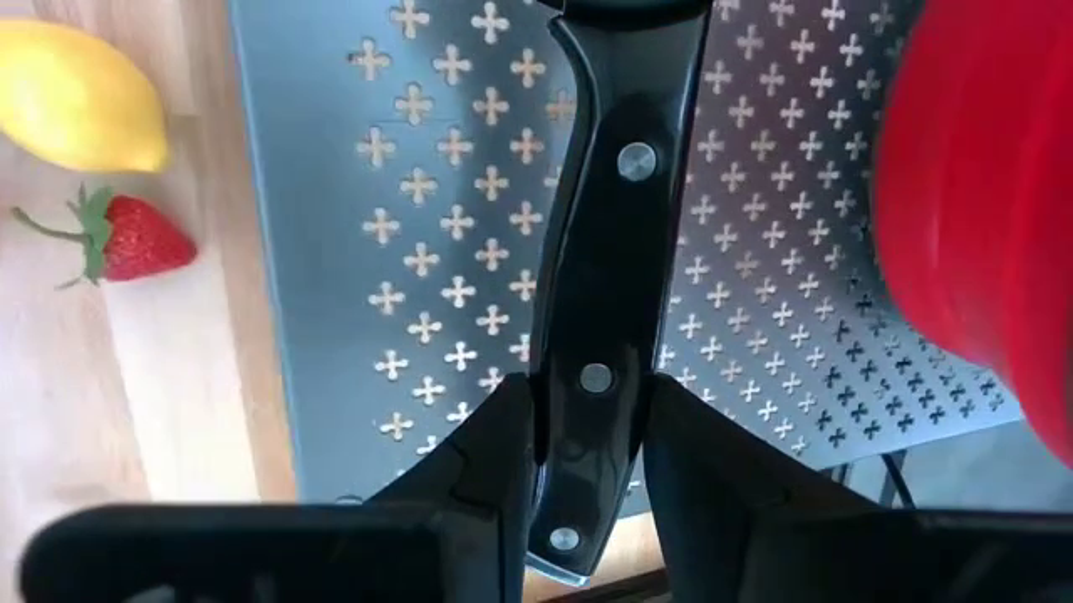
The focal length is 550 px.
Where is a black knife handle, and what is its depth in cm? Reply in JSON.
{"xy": [634, 57], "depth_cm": 7.4}
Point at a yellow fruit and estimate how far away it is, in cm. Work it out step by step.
Position in the image: (79, 101)
Opposite edges: (83, 34), (83, 170)
Apparent size = 170 - 34 = 136 px
Physical size: about 4.3 cm
Distance = focal length * physical size / apparent size = 550 * 4.3 / 136 = 17.4 cm
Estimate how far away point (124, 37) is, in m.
0.196
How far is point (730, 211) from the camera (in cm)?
13.2
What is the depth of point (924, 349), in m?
0.177
